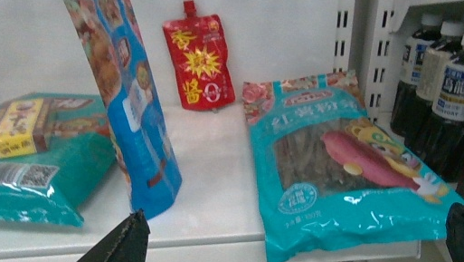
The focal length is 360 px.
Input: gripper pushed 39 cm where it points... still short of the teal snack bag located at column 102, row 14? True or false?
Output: False
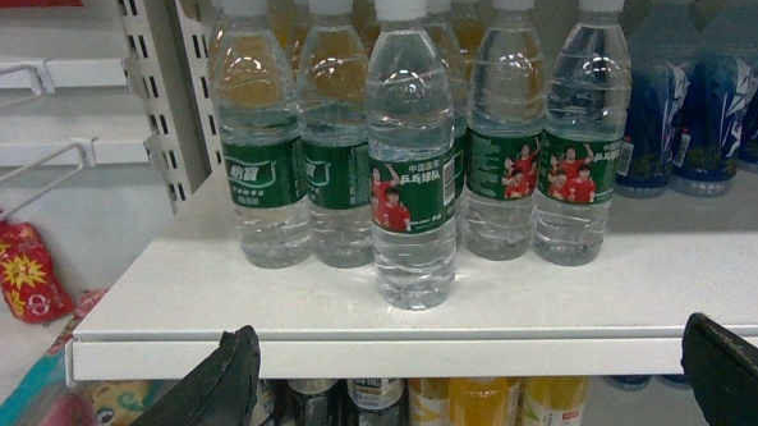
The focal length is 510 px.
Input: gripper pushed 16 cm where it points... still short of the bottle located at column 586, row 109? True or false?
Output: True
